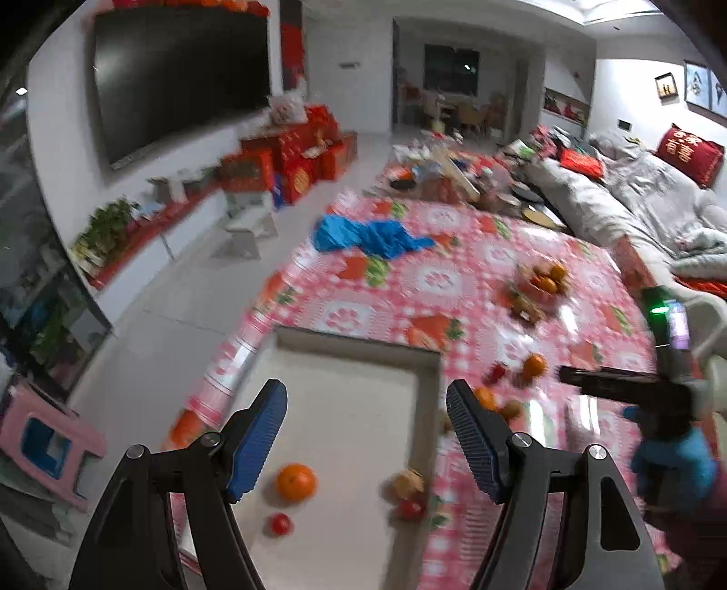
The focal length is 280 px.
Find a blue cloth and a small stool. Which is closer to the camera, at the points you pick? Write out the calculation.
Blue cloth: at (367, 236), depth: about 52.3 cm
Small stool: at (248, 227), depth: about 133.1 cm
Comparison: 52.3 < 133.1
Closer: blue cloth
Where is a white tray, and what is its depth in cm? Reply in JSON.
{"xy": [346, 363], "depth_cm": 33.6}
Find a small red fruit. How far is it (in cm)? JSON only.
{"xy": [280, 523], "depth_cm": 18.8}
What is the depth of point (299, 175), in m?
1.91
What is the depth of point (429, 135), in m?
1.15
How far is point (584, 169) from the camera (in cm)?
155.6
